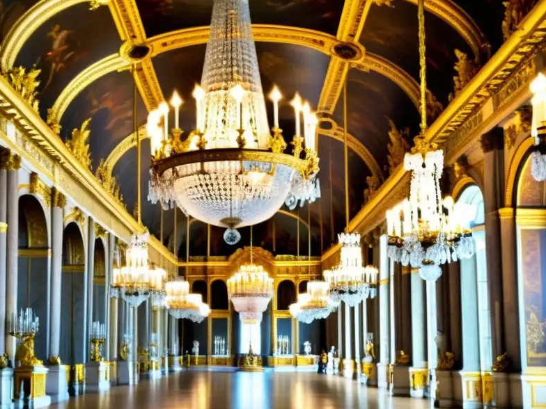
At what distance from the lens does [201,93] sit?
887cm

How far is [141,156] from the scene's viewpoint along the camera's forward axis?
1006 inches

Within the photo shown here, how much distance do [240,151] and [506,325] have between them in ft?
24.1

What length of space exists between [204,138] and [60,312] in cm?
1209

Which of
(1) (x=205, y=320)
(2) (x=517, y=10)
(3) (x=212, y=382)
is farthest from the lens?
(1) (x=205, y=320)

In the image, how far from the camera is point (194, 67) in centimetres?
1882

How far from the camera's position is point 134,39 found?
16947 mm

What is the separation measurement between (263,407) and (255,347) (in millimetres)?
25908

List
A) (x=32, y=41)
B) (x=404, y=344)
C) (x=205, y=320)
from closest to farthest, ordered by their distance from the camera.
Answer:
(x=32, y=41) → (x=404, y=344) → (x=205, y=320)

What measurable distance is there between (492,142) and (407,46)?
3.52 meters

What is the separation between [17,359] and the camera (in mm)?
14949

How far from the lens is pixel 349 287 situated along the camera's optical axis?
16.8 meters

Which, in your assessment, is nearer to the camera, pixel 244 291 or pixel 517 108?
pixel 517 108

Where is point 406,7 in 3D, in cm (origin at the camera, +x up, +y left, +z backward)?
(373, -252, -1503)

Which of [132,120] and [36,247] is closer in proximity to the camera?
[36,247]

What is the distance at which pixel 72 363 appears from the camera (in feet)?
66.5

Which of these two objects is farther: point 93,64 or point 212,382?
point 212,382

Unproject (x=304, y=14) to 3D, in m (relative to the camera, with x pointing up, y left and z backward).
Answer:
(3.98, -0.66, -16.61)

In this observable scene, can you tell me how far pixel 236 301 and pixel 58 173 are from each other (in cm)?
823

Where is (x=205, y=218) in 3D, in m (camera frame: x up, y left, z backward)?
(-0.15, 0.77, -8.95)

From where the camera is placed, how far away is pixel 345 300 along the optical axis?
17.2 metres

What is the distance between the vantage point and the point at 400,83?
18.3m

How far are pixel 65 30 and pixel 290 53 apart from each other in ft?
17.8
